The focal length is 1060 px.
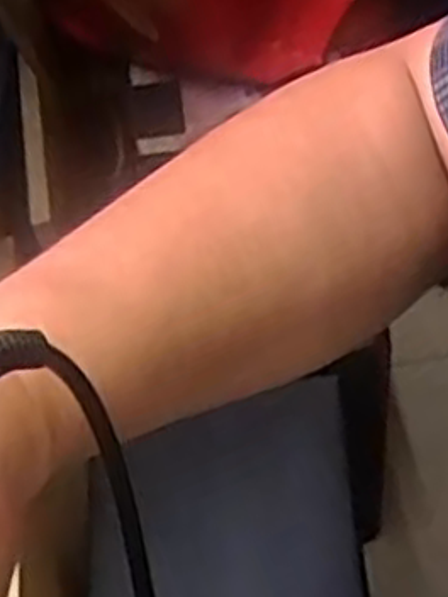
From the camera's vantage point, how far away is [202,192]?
0.36m

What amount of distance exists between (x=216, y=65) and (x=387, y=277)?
1.961ft

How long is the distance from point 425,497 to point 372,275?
0.91 metres

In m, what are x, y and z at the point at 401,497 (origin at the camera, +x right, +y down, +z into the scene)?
(0.201, 0.223, 1.244)

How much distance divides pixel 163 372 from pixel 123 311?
0.088 feet

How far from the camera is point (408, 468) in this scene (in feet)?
4.10

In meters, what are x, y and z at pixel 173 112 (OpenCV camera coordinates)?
(-0.047, -0.174, 0.983)

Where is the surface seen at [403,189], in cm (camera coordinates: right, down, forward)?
(6.6, -4.0, 38.8)

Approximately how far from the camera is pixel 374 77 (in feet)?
1.34

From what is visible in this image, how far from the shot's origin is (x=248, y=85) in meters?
0.97

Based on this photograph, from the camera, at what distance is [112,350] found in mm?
301

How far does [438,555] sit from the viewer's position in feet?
3.98

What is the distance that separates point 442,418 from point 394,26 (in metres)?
0.47

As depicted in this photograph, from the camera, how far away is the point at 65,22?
1.08 meters

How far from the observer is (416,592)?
119.7 centimetres

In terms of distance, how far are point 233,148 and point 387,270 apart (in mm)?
71

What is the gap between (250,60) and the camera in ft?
3.12
